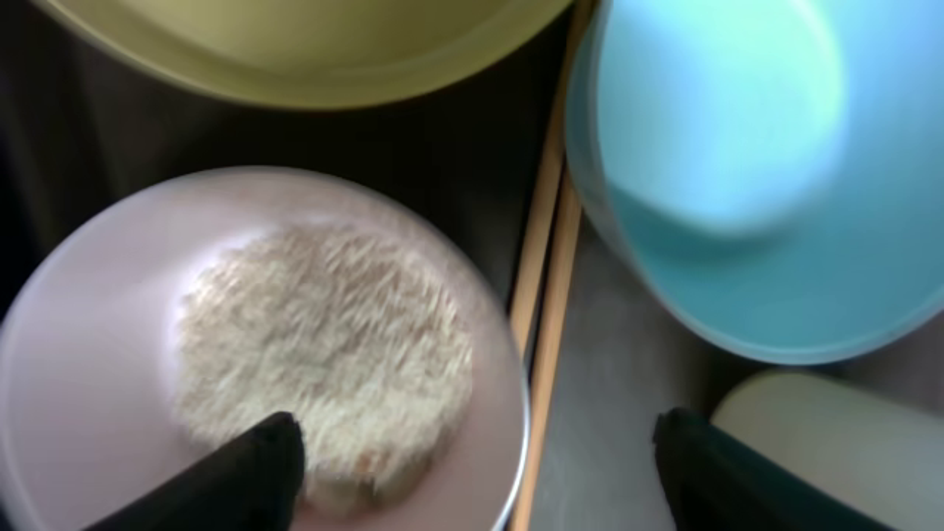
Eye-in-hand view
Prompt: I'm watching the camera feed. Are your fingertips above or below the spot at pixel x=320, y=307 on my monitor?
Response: Below

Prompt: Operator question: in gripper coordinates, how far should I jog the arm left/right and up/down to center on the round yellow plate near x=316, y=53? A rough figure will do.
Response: Left 5 cm / up 7 cm

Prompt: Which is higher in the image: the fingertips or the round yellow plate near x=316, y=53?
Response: The round yellow plate near x=316, y=53

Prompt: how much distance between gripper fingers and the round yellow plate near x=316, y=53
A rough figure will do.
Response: Around 11 cm

